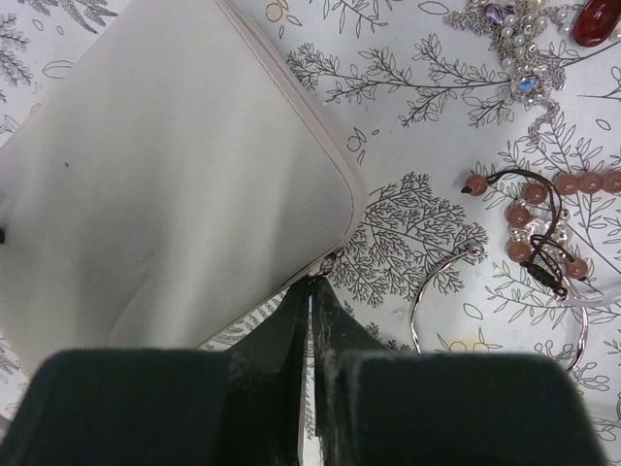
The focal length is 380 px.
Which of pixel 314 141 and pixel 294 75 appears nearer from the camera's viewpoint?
pixel 314 141

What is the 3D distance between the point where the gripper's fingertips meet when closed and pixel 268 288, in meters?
0.029

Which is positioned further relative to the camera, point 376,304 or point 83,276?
point 376,304

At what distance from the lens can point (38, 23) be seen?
0.185 m

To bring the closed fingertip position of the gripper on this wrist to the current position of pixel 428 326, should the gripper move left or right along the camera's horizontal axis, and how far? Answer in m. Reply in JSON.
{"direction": "right", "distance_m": 0.050}

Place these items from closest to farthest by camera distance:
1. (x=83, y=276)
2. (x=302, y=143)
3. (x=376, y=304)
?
(x=302, y=143)
(x=83, y=276)
(x=376, y=304)

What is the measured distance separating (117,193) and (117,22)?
57 millimetres

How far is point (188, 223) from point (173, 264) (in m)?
0.016

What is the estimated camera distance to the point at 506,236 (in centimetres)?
15.0

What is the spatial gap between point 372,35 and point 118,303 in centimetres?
14.3

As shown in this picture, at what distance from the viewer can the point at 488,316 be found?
156 mm

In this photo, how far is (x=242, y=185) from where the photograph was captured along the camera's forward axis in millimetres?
121

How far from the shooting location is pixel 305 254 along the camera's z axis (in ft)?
0.391

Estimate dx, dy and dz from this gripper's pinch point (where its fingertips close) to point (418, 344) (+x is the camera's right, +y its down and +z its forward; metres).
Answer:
(0.046, 0.028, 0.015)

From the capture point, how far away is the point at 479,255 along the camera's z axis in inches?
5.96

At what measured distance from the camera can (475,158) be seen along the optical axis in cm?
14.8

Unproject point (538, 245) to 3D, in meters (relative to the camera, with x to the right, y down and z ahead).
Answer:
(0.083, 0.003, 0.140)

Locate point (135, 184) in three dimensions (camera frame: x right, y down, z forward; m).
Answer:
(-0.063, -0.018, 0.133)

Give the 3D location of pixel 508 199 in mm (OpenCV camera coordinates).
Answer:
(76, -15, 147)

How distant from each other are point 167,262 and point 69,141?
59 millimetres

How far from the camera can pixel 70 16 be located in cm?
18.1

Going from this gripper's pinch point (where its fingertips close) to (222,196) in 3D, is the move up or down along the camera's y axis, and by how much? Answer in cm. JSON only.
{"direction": "up", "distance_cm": 3.2}

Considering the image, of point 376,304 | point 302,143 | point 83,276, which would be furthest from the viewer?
point 376,304

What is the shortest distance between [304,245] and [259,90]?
5.1cm

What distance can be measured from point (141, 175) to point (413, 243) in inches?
4.25

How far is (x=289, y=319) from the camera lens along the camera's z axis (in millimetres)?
99

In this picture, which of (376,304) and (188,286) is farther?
(376,304)
